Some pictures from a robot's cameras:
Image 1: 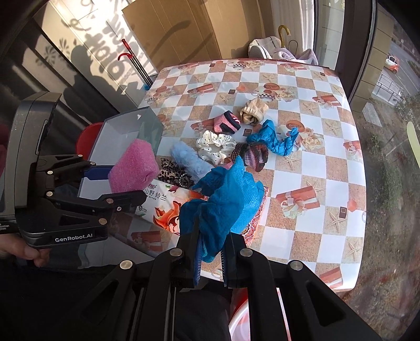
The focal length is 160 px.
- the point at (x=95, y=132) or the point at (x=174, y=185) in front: the point at (x=174, y=185)
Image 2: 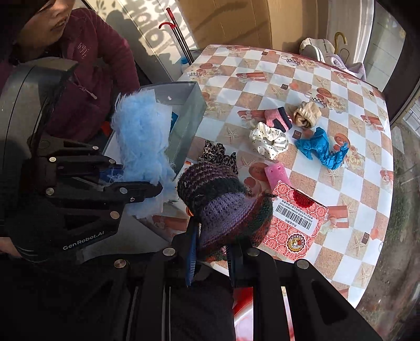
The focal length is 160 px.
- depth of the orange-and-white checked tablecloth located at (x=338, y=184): 28.3 cm
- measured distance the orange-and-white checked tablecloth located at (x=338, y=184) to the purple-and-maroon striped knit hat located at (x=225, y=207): 33.2 cm
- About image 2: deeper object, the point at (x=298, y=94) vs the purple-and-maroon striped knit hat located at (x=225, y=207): the point at (x=298, y=94)
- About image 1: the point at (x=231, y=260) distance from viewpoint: 7.6 cm
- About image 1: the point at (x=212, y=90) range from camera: 48.4 cm
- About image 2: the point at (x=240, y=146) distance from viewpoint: 37.1 cm
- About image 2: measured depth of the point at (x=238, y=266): 7.1 cm
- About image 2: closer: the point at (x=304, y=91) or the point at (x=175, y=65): the point at (x=304, y=91)
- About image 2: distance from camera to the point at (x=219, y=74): 46.5 cm
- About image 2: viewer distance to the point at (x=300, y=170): 31.8 cm
